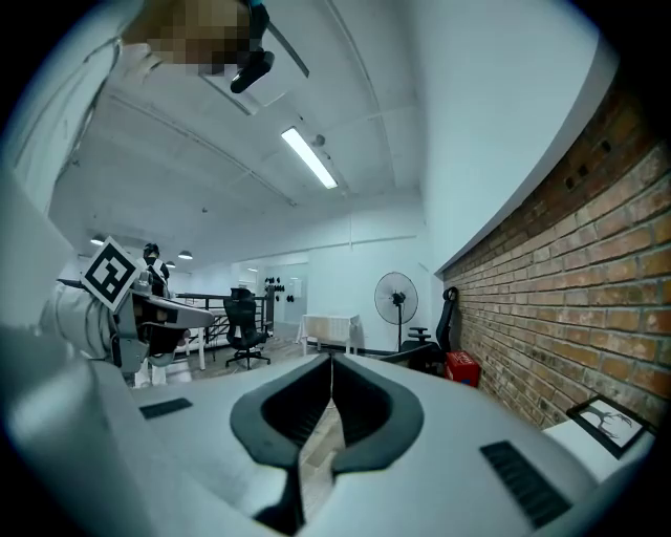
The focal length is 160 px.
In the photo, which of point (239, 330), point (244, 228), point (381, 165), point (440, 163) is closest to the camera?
point (440, 163)

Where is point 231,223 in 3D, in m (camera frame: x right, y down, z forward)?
(-3.314, -1.564, 4.371)

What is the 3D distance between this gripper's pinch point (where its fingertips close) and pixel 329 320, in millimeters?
2278

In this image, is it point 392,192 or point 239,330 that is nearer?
point 239,330

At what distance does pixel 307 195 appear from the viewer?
334.1 centimetres

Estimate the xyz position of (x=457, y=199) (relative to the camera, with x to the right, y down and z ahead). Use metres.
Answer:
(0.943, -0.565, 0.973)

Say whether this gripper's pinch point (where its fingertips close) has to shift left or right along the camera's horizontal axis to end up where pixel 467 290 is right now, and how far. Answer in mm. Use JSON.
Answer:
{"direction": "right", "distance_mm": 1258}

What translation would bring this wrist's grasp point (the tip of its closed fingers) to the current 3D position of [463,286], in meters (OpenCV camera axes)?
(1.290, 0.085, 1.210)

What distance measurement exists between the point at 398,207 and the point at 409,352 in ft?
8.637

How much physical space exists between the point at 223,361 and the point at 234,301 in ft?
3.367

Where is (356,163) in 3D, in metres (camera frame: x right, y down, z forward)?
(0.362, -1.840, 2.313)

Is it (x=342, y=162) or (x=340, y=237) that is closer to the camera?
(x=342, y=162)

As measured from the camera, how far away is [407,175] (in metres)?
2.427

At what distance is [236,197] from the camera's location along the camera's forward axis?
10.185ft

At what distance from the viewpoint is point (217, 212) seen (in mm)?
3536

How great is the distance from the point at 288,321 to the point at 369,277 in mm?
2159

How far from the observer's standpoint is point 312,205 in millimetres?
3565

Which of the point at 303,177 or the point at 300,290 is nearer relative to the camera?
the point at 303,177

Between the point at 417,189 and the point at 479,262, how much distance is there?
2347mm

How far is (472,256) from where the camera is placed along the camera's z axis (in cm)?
110.3

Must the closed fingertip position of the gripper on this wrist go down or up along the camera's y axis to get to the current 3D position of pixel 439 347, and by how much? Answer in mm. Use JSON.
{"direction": "down", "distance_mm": 801}

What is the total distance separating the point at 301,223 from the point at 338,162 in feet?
5.541

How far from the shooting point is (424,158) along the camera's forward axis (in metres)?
1.735

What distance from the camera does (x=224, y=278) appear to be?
153.55 inches

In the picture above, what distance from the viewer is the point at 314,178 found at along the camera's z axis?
280.8cm

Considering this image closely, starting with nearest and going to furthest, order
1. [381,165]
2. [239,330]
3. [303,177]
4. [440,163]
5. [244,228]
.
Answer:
[440,163]
[239,330]
[381,165]
[303,177]
[244,228]

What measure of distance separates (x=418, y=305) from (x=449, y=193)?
1.789 m
